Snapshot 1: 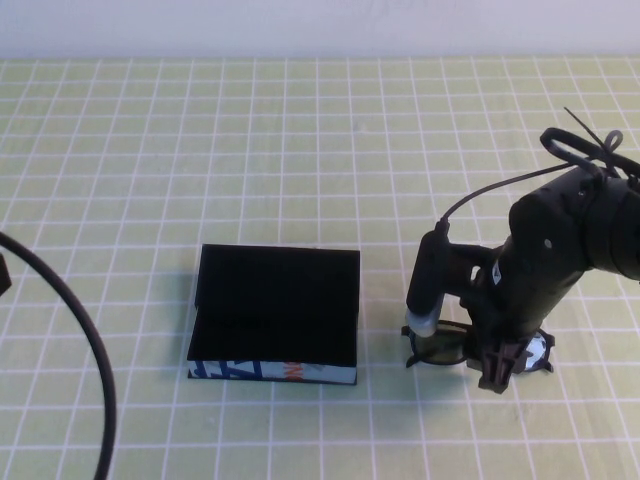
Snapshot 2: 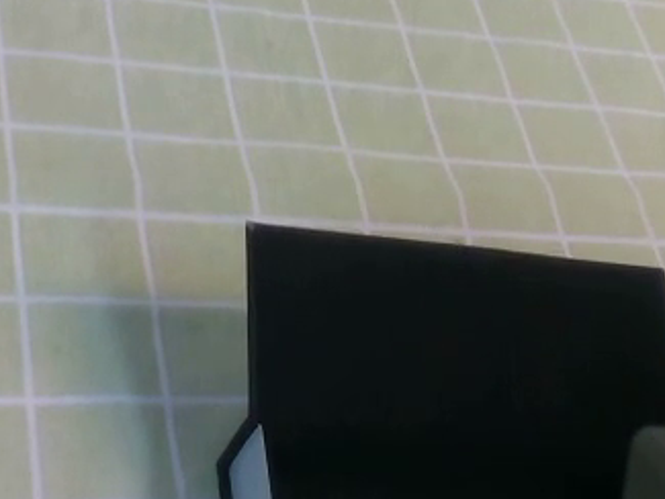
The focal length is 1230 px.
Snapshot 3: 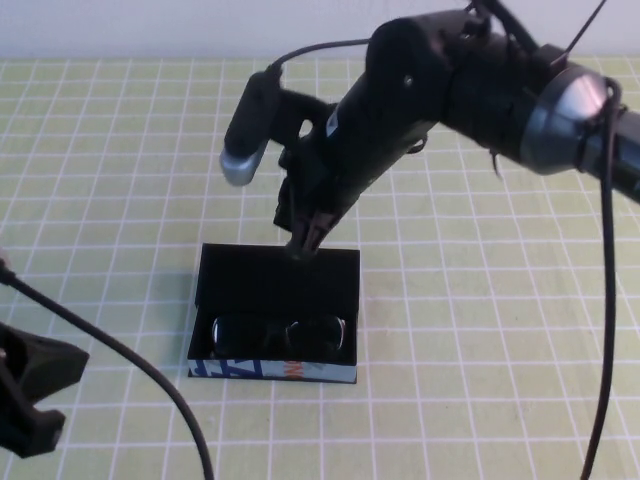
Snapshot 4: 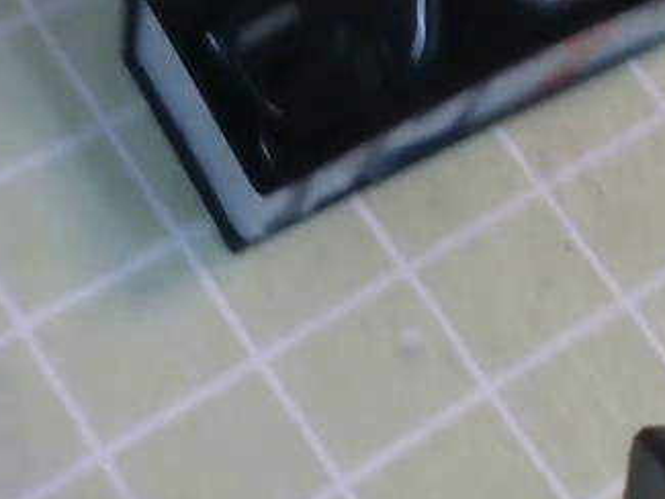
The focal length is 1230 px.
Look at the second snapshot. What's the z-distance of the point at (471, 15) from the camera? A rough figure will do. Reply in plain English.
From the look of it, the point at (471, 15) is 24 inches from the camera.

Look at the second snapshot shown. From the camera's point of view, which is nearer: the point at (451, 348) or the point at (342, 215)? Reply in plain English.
Out of the point at (451, 348) and the point at (342, 215), closest to the camera is the point at (451, 348).

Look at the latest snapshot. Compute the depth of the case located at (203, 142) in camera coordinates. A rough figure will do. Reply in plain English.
The scene depth at the case located at (203, 142) is 13 inches.

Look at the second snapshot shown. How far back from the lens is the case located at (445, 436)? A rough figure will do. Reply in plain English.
The case located at (445, 436) is at a depth of 16 inches.

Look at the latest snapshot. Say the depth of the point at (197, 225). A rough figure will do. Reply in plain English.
The camera sees the point at (197, 225) at a depth of 13 inches.

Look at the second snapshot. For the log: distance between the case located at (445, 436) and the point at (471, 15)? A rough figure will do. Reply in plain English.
The vector from the case located at (445, 436) to the point at (471, 15) has a length of 11 inches.

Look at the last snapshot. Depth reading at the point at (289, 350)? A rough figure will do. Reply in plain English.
From the lens, the point at (289, 350) is about 13 inches away.

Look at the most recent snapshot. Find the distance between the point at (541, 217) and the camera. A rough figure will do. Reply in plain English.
The distance from the camera to the point at (541, 217) is 14 inches.

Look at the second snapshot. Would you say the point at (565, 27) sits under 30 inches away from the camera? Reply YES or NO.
YES

